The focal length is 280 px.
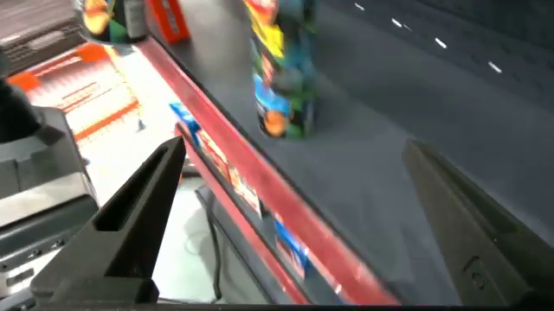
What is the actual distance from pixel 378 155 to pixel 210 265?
1.07m

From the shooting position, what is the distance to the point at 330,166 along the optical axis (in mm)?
302

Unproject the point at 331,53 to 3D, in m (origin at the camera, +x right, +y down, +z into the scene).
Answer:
(0.084, -0.152, 0.424)

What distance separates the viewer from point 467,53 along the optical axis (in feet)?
1.19

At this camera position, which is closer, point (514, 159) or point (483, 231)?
point (483, 231)

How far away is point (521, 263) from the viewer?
0.222ft

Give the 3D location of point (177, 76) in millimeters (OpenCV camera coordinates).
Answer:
(-146, -117, 420)

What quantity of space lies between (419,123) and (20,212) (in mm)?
537

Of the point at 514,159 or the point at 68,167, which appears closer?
the point at 514,159

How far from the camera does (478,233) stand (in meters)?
0.08

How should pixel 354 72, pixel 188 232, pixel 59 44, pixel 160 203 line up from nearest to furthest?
pixel 160 203, pixel 354 72, pixel 59 44, pixel 188 232

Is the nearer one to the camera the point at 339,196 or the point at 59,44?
the point at 339,196

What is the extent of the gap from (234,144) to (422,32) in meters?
0.31

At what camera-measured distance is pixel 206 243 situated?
1242 millimetres

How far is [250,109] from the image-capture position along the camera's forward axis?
14.30 inches

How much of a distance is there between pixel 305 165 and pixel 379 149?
0.09 m

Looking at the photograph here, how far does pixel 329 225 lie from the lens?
10.47 inches

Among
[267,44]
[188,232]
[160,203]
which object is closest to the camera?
[160,203]

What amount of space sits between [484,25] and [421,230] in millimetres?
268

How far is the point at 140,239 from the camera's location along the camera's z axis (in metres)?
0.08

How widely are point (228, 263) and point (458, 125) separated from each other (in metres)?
1.06

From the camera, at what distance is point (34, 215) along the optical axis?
1.271 ft

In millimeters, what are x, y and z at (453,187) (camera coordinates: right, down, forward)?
(58, 11, 91)
